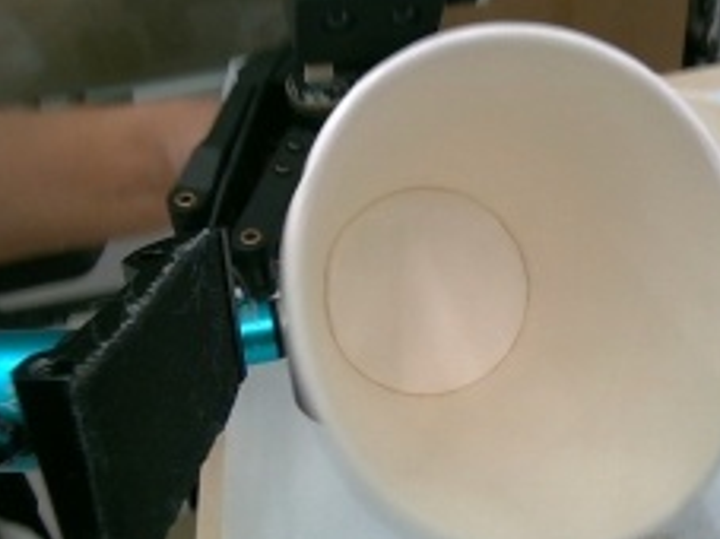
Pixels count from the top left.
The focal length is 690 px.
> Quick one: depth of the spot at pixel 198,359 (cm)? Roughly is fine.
9 cm
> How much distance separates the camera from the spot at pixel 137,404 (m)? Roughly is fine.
0.08 m
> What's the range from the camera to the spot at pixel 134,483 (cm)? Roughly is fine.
8 cm
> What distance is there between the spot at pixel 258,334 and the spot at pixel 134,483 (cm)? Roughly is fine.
5 cm
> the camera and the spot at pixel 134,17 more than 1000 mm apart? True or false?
true
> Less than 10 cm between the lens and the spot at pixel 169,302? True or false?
true
